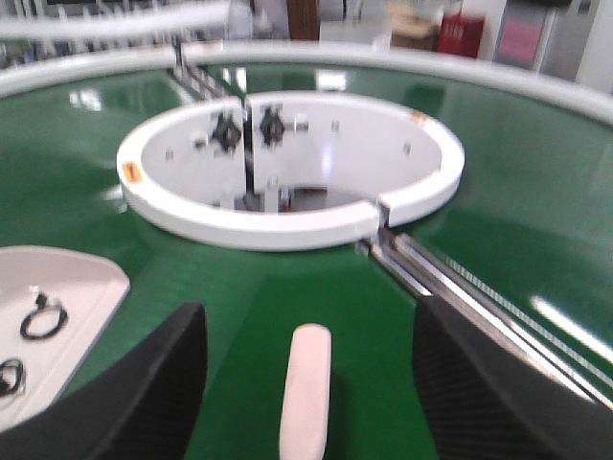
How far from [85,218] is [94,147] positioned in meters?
0.283

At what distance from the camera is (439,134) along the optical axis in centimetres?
96.9

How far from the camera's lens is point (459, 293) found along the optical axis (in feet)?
2.001

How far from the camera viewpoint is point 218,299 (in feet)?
1.916

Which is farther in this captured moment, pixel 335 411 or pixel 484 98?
pixel 484 98

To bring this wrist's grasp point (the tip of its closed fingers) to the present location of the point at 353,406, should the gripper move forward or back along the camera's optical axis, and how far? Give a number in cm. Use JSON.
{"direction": "forward", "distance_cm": 34.1}

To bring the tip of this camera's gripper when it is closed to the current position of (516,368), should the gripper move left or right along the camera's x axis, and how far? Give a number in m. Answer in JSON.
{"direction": "right", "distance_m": 0.039}

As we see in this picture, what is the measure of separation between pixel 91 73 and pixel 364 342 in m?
1.201

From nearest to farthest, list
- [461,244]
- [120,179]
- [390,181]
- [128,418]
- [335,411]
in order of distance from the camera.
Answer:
[128,418], [335,411], [461,244], [120,179], [390,181]

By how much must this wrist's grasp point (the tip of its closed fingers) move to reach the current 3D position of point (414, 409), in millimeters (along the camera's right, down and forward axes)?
(103, 160, 342)

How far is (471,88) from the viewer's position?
1.391 metres

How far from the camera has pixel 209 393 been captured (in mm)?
468

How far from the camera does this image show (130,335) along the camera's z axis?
53.0cm

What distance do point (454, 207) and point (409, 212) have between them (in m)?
0.115

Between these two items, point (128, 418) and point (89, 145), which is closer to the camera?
point (128, 418)

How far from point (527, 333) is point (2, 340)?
0.585 metres

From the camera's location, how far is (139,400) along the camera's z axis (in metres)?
0.073

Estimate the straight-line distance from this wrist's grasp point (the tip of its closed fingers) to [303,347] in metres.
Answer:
0.343

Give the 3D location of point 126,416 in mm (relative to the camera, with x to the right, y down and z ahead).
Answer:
(-26, 29, 67)

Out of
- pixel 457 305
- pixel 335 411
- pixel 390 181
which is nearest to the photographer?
pixel 335 411

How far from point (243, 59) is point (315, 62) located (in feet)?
0.790

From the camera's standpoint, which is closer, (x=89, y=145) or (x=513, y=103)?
(x=89, y=145)

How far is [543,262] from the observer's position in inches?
26.70

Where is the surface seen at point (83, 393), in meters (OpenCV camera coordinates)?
(-0.035, 0.028, 0.075)

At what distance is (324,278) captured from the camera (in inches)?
24.59

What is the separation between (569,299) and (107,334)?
56.0cm

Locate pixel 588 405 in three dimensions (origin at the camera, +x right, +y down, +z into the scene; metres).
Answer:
(0.046, 0.032, 0.079)
